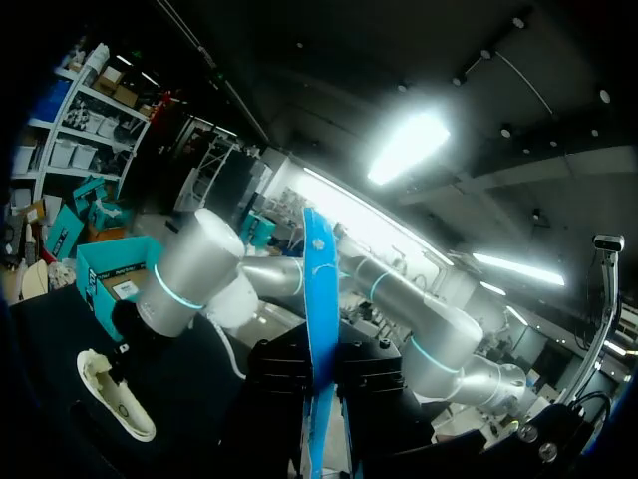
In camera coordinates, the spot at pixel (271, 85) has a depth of 316cm.
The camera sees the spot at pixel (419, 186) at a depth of 403cm.
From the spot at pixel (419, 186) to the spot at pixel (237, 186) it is 369cm.
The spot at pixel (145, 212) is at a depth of 271cm.
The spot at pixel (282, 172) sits 599cm from the camera.
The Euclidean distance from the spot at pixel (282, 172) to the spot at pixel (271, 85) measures 299cm.
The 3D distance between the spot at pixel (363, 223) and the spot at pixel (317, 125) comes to 289cm.
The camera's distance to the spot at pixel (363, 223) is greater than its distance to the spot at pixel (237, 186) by 407cm.
